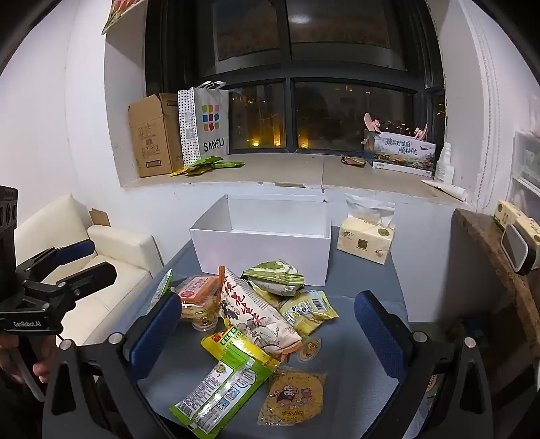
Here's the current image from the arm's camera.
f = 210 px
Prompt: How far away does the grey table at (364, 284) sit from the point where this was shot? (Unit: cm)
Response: 39.7 cm

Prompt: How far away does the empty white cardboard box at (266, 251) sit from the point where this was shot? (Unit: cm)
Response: 39.2 cm

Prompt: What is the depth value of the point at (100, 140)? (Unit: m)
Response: 0.695 m

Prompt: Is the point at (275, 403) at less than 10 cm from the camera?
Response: no

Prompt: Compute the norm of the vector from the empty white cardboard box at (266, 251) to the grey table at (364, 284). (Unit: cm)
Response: 22.1 cm

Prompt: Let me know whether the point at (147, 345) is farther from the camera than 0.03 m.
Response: yes

